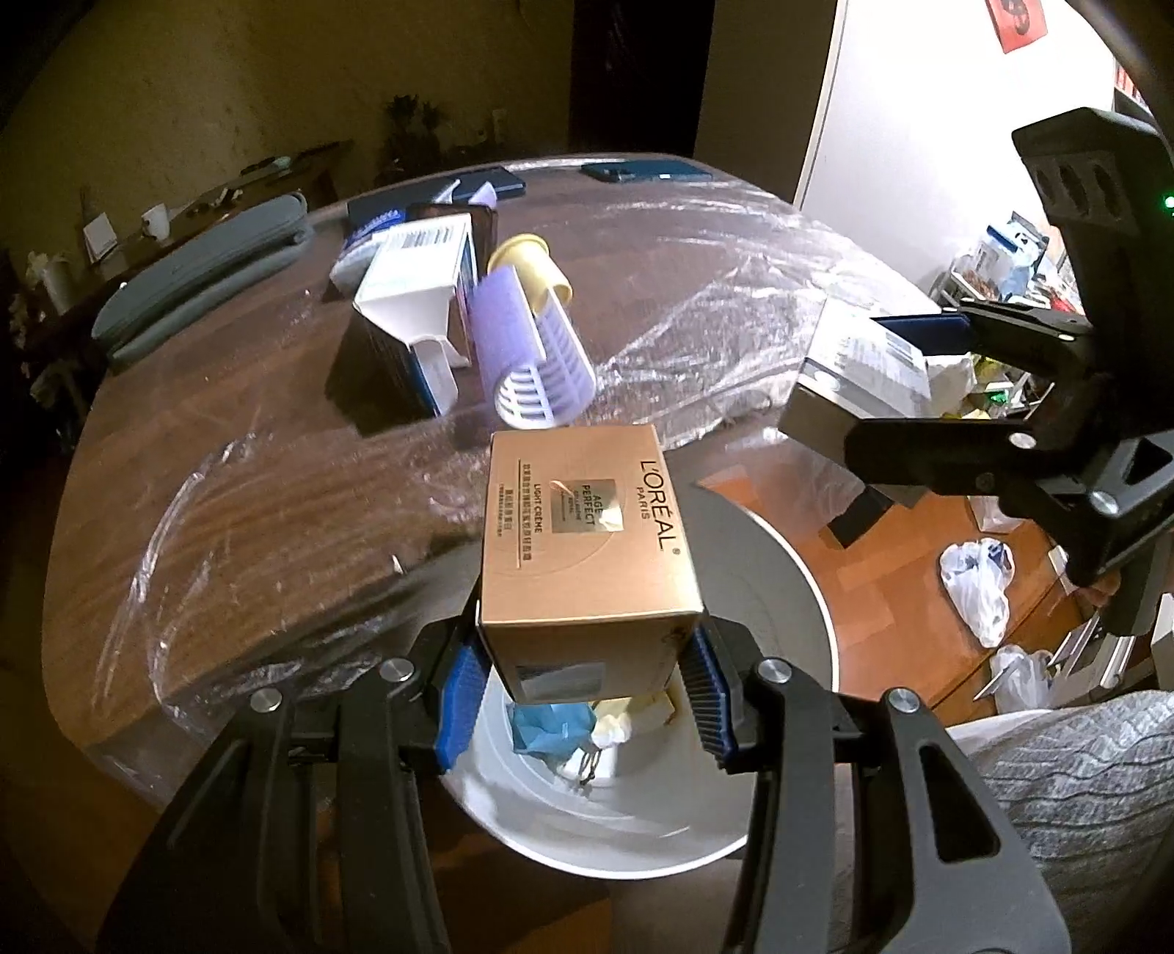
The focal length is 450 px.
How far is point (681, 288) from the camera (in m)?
0.25
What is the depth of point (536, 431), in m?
0.11
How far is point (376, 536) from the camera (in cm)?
14.5
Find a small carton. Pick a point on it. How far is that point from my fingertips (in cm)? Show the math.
Where the fingertips would meet: pixel (580, 600), depth ≈ 13.1 cm
Small carton: pixel (588, 581), depth ≈ 8.8 cm
Ahead = object depth − fingertip depth = 8.8 − 13.1 = -4.3 cm
Right of the fingertips ≈ 0.2 cm
Down from the fingertips ≈ -1.5 cm
Total distance = √(ahead² + right² + down²) = √((-4.3)² + 0.2² + (-1.5)²) = 4.6 cm
